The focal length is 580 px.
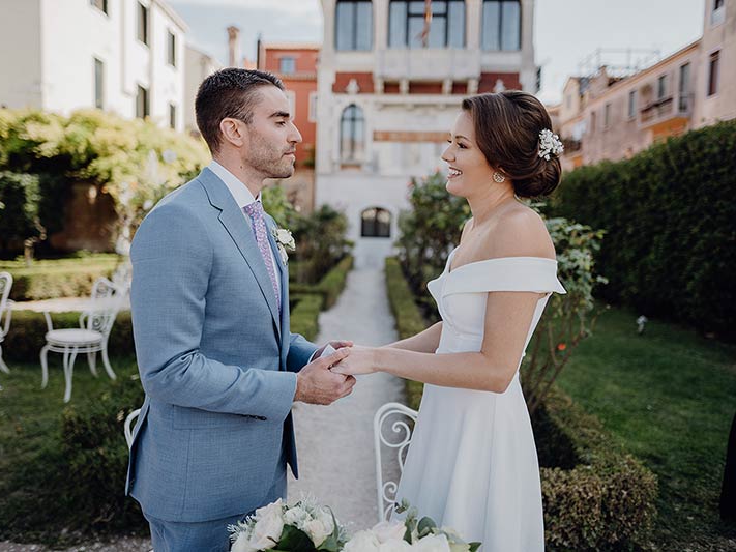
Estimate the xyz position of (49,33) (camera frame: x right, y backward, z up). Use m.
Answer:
(-8.12, -14.59, 6.17)

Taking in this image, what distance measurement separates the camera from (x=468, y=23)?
23.6 m

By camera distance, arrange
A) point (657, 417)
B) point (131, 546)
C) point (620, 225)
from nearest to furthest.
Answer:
point (131, 546), point (657, 417), point (620, 225)

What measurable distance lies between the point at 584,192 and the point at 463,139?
45.1 feet

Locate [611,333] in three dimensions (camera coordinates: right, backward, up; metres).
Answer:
(3.95, -9.51, -0.94)

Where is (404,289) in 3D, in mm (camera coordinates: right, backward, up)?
(737, -11846, -274)

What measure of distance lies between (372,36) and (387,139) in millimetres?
4209

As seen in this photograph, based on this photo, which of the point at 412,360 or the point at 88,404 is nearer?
the point at 412,360

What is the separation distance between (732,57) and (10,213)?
15.1 metres

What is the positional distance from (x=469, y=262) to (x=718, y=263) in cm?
813

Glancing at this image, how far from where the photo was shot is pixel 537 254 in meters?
1.68

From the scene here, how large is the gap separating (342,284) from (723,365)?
871 cm

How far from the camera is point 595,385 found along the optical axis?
6609mm

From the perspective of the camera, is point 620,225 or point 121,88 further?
point 121,88

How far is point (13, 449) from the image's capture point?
441cm

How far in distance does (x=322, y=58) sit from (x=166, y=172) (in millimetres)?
11983

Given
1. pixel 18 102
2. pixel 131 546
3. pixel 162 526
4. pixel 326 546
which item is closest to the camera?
pixel 326 546

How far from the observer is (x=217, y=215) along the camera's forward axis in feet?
5.22

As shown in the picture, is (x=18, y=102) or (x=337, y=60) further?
(x=337, y=60)

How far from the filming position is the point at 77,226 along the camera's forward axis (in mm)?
17167

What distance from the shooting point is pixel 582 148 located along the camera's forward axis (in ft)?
105

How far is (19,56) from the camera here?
14484 millimetres

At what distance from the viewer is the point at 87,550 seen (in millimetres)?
3160
